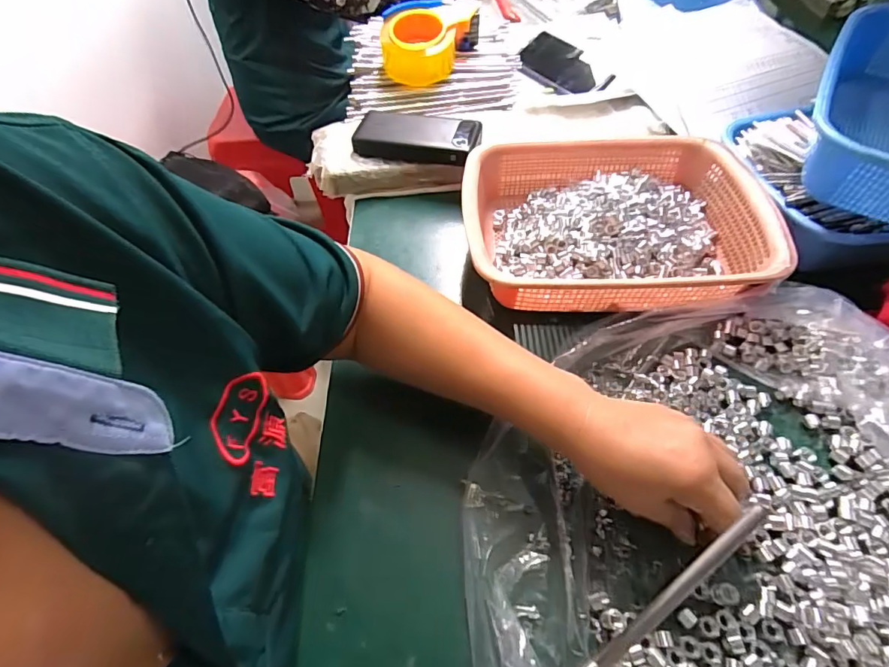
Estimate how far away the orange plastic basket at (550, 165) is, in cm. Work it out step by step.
Edge pixels: (465, 235), (785, 223)
Actual span ≈ 33.5 cm
Apparent span = √((785 - 465)² + (235 - 223)²) = 320 px
Focal length ≈ 480 px
Distance from the camera = focal length · actual span / apparent span = 480 · 33.5 / 320 = 50.2 cm
